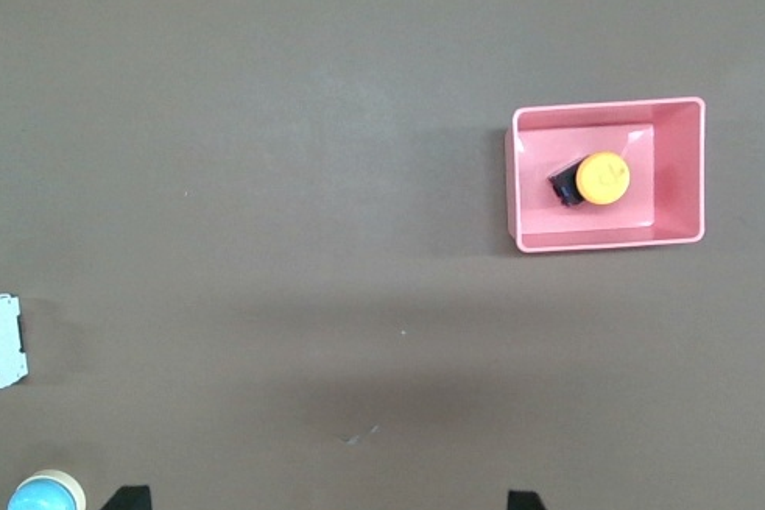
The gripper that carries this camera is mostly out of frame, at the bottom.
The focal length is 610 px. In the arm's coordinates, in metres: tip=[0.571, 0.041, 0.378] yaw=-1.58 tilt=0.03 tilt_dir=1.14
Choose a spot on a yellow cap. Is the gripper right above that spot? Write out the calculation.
Yellow cap: at (605, 173)
Where the gripper would land: (371, 309)
Offset right in the picture ≈ 0.176 m
Offset up in the picture ≈ 0.112 m
Picture right, in the arm's axes = (cos(yaw), sin(yaw)) = (cos(-1.58), sin(-1.58)) = (-0.009, -1.000)
Picture up, in the arm's axes = (-sin(yaw), cos(yaw)) = (1.000, -0.009)
Move = offset right × picture right + offset up × picture up = 0.176 × (-0.009, -1.000) + 0.112 × (1.000, -0.009) = (0.110, -0.177) m
Target = tip + move = (0.571, 0.041) + (0.110, -0.177) = (0.681, -0.136) m
Length of the move = √(0.110² + (-0.177)²) = 0.208 m
Lined up (within 0.02 m)? 0.208 ≥ 0.02, so no
